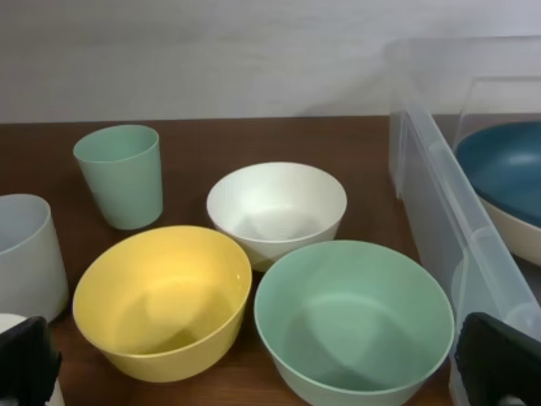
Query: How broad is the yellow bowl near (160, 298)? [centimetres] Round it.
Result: 11 centimeters
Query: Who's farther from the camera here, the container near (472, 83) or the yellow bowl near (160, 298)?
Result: The container
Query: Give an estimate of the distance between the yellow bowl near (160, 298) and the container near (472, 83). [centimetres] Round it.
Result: 37 centimeters
